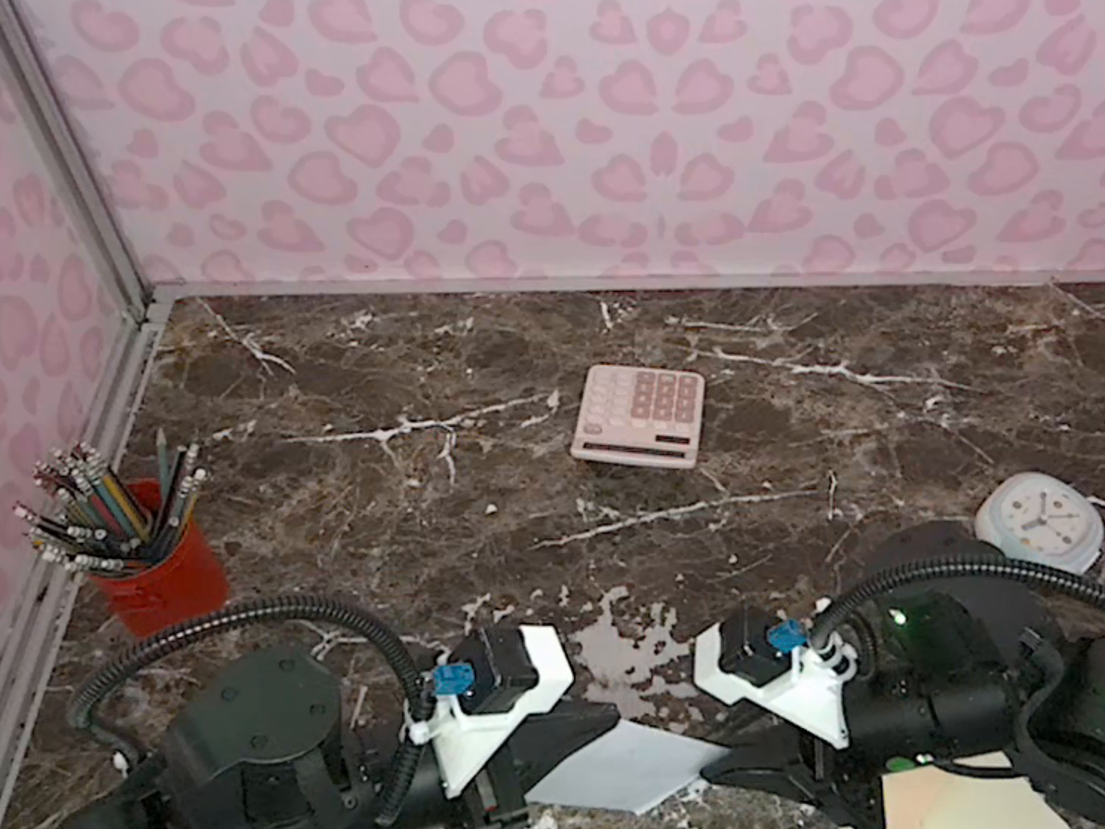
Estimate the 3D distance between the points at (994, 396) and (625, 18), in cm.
52.8
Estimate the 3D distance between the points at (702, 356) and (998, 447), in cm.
30.9
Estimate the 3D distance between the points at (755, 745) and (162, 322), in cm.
86.4
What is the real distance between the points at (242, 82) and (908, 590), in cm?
82.9
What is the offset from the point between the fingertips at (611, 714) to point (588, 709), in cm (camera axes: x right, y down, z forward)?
-1.3, -0.7, -1.7
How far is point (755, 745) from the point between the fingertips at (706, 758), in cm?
5.7
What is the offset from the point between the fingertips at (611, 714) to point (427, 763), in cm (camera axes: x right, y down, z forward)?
-9.0, 0.3, -7.0
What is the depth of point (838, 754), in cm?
60.0
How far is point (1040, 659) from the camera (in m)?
0.553
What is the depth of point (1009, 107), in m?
1.103
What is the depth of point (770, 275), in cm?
127.4
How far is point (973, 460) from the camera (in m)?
1.082
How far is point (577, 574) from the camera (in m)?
1.002
